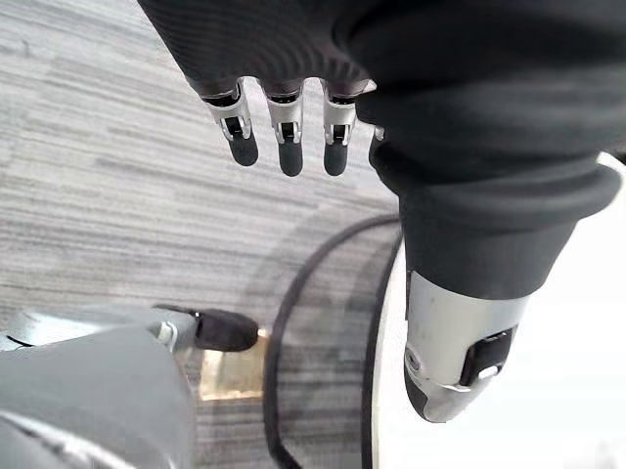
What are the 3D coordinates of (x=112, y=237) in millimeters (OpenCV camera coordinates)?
(-359, -9, 510)

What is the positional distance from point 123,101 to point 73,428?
62.8cm

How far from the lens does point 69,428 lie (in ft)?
0.48

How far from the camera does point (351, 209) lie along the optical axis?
68.5cm

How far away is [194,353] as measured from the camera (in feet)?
1.66

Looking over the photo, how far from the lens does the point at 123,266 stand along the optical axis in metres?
0.50

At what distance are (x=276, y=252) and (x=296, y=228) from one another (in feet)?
0.23

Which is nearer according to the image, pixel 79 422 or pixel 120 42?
pixel 79 422

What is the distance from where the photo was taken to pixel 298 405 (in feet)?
1.77

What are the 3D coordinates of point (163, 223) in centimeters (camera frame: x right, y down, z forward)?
(-28.9, -3.7, 54.3)

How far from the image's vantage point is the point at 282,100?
145 mm

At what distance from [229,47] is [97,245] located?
0.55 m

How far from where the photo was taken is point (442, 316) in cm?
7.8

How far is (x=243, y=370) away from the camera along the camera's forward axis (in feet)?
1.72

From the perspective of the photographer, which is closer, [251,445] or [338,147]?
[338,147]

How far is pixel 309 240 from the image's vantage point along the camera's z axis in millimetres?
632

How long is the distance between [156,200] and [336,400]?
1.658 ft

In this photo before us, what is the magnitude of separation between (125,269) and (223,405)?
0.929ft

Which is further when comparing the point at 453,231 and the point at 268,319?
the point at 268,319

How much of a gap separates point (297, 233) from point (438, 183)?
0.57m

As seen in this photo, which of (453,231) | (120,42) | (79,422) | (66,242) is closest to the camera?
(453,231)

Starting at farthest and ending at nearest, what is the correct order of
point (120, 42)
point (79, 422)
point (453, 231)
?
point (120, 42) → point (79, 422) → point (453, 231)

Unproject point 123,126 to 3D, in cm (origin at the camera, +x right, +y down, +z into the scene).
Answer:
(-37.8, -22.3, 56.7)
